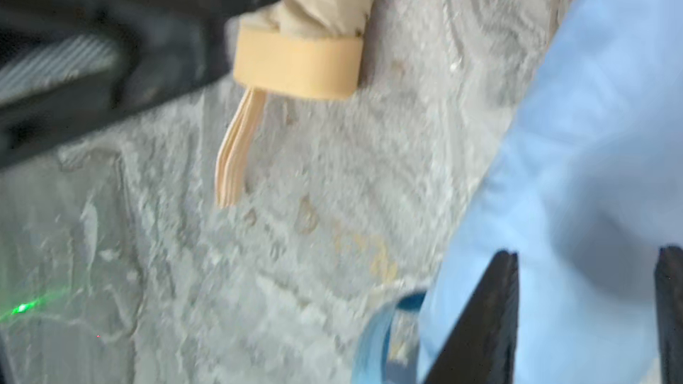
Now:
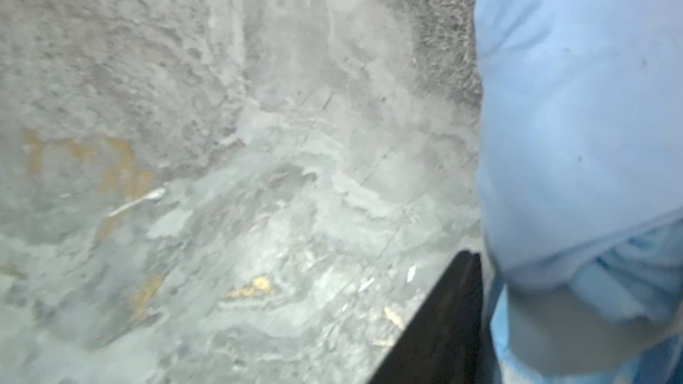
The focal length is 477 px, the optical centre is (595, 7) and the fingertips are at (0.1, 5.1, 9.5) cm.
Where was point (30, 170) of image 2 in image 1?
[335, 247]
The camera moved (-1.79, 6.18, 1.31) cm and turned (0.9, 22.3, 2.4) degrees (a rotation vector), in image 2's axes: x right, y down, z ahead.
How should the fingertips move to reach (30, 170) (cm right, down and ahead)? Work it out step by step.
Match in image 1: (335, 247)
Lens distortion: small, but non-square pixels can throw off triangulation
Estimated depth ≈ 13.0 cm
Right of the camera ≈ -15.5 cm
Down from the camera ≈ 4.2 cm
Offset = (right, down, depth) − fingertips = (-15.5, 4.2, 13.0) − (0.1, 5.1, 9.5) = (-15.6, -0.9, 3.5) cm
If I closed now, would that point be between the fingertips? no
